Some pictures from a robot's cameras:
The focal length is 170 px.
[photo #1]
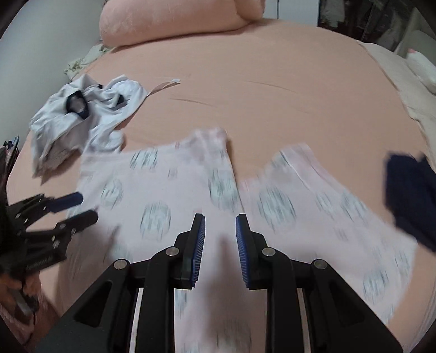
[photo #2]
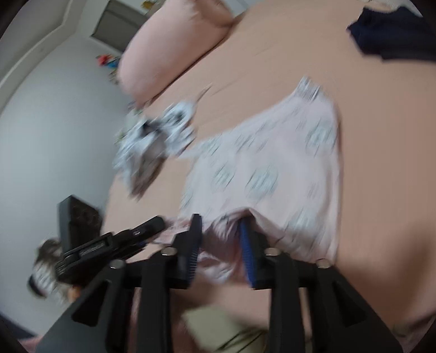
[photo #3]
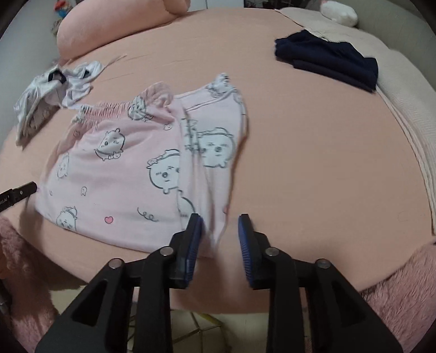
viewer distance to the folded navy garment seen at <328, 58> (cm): 21.7
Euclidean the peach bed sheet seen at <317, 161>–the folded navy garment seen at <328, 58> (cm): 24.4
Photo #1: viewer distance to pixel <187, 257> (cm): 7.6
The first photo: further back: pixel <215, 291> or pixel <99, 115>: pixel <99, 115>
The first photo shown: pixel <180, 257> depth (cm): 7.6
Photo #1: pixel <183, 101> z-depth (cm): 28.4
